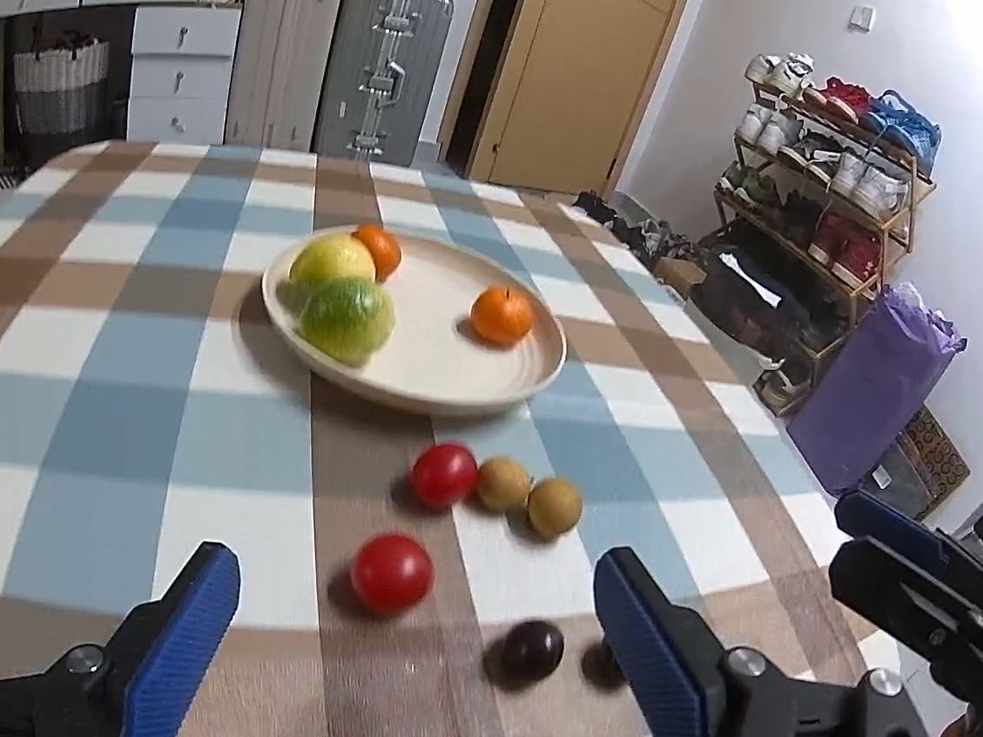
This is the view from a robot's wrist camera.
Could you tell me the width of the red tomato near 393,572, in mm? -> About 40 millimeters.
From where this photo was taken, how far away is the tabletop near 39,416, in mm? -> About 277 millimeters.
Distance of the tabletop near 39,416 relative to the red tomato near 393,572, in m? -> About 0.240 meters.
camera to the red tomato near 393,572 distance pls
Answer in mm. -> About 237 millimeters.
